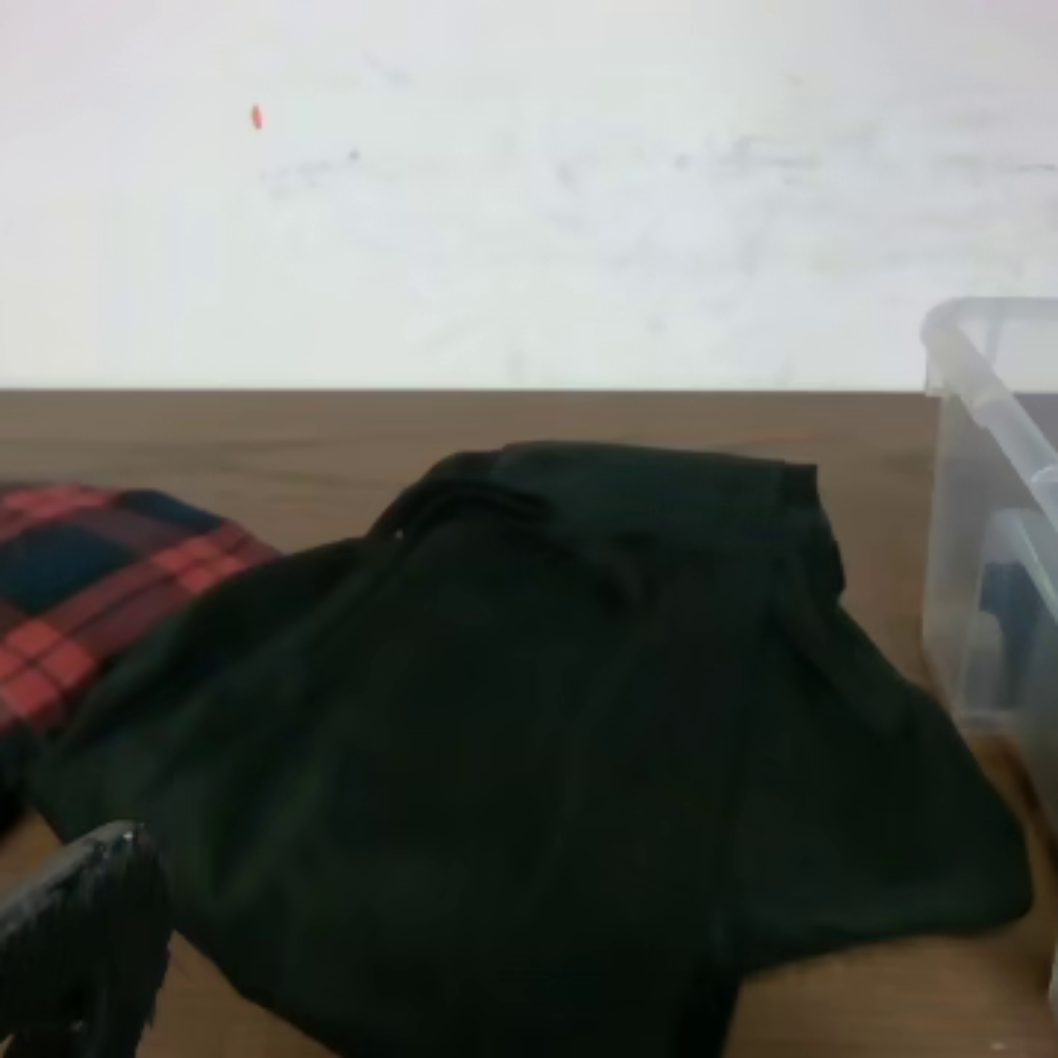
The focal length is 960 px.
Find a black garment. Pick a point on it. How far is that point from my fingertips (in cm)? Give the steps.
Where the fingertips would meet: at (593, 869), depth ≈ 9.5 cm
Black garment: at (527, 759), depth ≈ 27.6 cm
Ahead = object depth - fingertip depth = 27.6 - 9.5 = 18.1 cm
Right of the fingertips ≈ -2.1 cm
Down from the fingertips ≈ 3.2 cm
Straight-line distance = sqrt(ahead^2 + right^2 + down^2) = sqrt(18.1^2 + (-2.1)^2 + 3.2^2) = 18.5 cm
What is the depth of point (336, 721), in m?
0.28
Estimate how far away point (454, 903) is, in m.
0.24
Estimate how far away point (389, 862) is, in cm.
24.6
